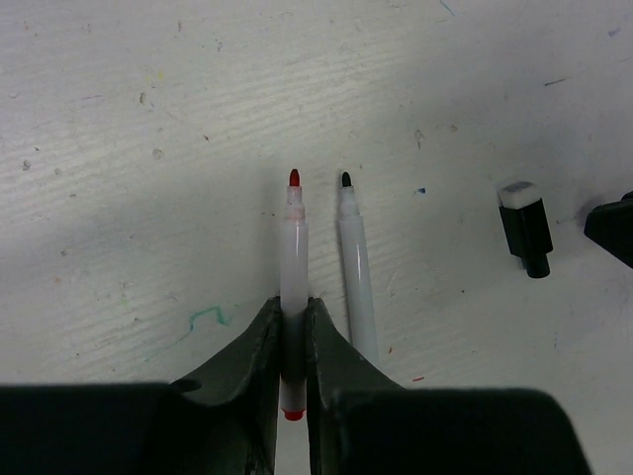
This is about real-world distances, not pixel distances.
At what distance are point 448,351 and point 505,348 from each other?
29 millimetres

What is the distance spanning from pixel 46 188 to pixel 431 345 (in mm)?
159

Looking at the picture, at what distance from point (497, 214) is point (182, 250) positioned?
0.418 ft

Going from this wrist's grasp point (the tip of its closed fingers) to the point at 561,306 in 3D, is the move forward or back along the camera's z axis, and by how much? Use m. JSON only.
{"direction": "forward", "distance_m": 0.029}

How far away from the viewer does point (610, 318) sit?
184mm

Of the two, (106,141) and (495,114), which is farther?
(495,114)

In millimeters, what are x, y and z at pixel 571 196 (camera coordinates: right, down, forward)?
(109, -19, 167)

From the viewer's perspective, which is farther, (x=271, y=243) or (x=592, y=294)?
(x=592, y=294)

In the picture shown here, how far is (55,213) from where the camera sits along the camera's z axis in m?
0.130

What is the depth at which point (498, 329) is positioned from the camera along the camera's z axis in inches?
6.81

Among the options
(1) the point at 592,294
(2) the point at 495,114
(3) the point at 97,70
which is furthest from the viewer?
(1) the point at 592,294

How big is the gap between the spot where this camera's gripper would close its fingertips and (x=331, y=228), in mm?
31

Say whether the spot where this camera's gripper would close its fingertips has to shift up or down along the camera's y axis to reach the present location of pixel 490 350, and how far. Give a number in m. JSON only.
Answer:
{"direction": "down", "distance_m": 0.026}

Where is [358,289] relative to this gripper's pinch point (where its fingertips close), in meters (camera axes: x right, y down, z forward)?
(0.022, -0.005, 0.004)

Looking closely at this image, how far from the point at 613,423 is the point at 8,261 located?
280mm

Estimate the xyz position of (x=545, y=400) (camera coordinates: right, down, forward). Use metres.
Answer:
(0.019, 0.014, 0.033)

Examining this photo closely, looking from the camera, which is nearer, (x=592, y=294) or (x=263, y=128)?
(x=263, y=128)

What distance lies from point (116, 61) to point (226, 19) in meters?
0.039

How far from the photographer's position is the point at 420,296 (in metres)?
0.162

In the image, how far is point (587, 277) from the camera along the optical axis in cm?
17.7

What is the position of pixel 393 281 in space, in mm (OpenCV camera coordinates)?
(29, 17, 159)

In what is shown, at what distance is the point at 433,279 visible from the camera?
0.162m

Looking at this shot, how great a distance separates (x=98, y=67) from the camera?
0.410ft

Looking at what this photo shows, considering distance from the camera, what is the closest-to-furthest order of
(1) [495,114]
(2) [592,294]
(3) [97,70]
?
(3) [97,70], (1) [495,114], (2) [592,294]

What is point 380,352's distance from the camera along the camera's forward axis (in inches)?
6.45

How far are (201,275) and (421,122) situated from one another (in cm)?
10.2

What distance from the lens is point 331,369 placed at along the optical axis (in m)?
0.080
